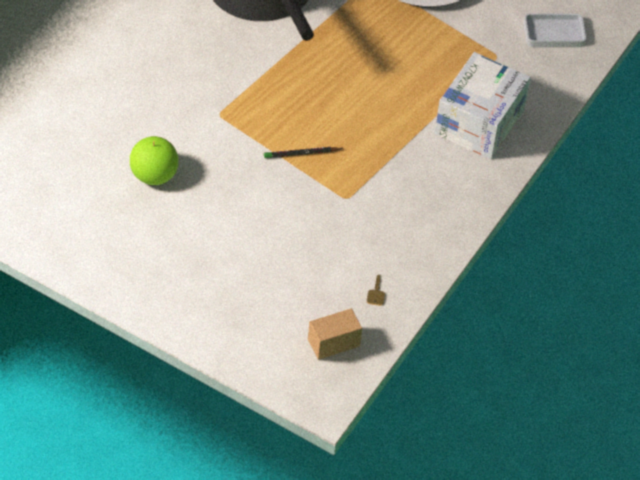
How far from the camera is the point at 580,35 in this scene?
3.81 metres

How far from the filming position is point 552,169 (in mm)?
4554

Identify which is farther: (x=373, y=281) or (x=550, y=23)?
(x=550, y=23)

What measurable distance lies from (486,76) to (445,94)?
8.4 cm

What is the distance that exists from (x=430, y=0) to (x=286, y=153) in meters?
0.44

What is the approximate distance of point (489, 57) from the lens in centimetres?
376.4

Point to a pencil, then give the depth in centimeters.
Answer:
(300,152), 359.4 centimeters

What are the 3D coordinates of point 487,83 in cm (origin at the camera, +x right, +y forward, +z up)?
(28.2, 360.9, 26.4)

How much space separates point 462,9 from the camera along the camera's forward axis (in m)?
3.83

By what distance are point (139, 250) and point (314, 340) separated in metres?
0.34

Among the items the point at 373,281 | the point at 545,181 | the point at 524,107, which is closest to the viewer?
the point at 373,281

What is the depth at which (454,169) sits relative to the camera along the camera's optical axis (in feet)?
11.82

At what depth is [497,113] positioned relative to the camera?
356.9cm

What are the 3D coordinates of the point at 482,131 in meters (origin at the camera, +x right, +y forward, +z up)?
(0.272, 3.580, 0.181)

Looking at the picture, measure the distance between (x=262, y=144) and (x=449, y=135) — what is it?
0.32m

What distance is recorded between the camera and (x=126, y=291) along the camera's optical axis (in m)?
3.41

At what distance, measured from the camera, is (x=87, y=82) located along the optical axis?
12.055 ft

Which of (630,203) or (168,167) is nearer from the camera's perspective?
(168,167)
